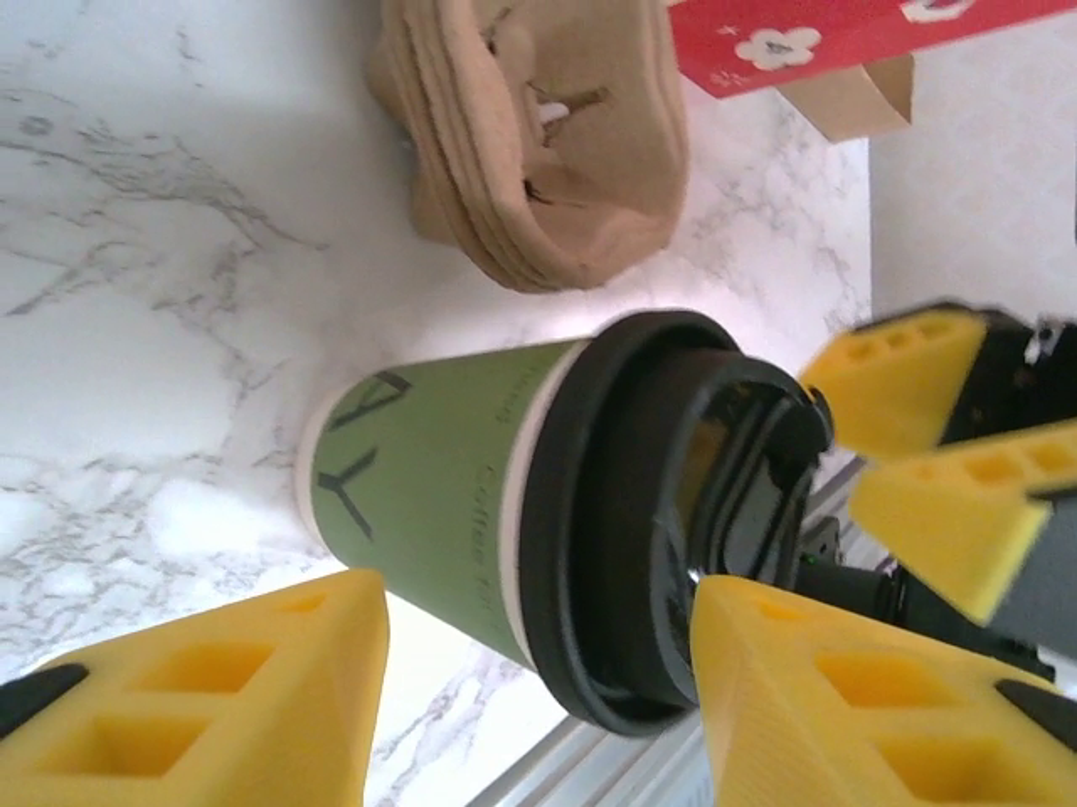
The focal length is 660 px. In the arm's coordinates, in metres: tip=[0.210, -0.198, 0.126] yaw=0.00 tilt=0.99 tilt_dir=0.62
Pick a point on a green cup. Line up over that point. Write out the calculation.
Green cup: pixel (446, 488)
Spot straight below the gripper: (196, 509)
Offset right in the image ≈ 0.015 m
Offset up in the image ≈ 0.012 m
Image right, in the arm's axes = (cos(yaw), sin(yaw)) = (cos(0.00), sin(0.00)) = (1.000, 0.000)
Image up, in the arm's axes = (-sin(yaw), cos(yaw)) = (0.000, 1.000)
Move = offset right * image right + offset up * image up = 0.015 * (1.000, 0.000) + 0.012 * (0.000, 1.000) = (0.015, 0.012) m
Target = tip + move = (0.210, -0.198) + (0.015, 0.012) = (0.225, -0.186) m
Distance to move = sqrt(0.015^2 + 0.012^2) = 0.019 m
Lined up before the move (within 0.02 m)? 0.019 < 0.02, so yes
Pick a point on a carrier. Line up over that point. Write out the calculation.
Carrier: pixel (539, 135)
Spot straight below the gripper: (196, 509)
Offset right in the image ≈ 0.105 m
Offset up in the image ≈ 0.122 m
Image right, in the arm's axes = (cos(yaw), sin(yaw)) = (cos(0.00), sin(0.00)) = (1.000, 0.000)
Image up, in the arm's axes = (-sin(yaw), cos(yaw)) = (0.000, 1.000)
Move = offset right * image right + offset up * image up = 0.105 * (1.000, 0.000) + 0.122 * (0.000, 1.000) = (0.105, 0.122) m
Target = tip + move = (0.210, -0.198) + (0.105, 0.122) = (0.315, -0.076) m
Distance to move = sqrt(0.105^2 + 0.122^2) = 0.161 m
Lined up before the move (within 0.02 m)? 0.161 >= 0.02, so no
